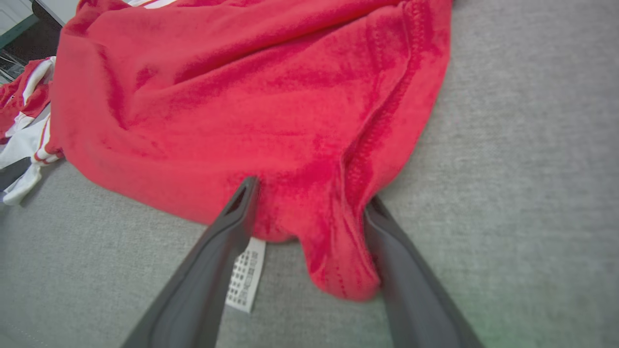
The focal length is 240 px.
Q: Point to a white care label.
A: <244, 281>
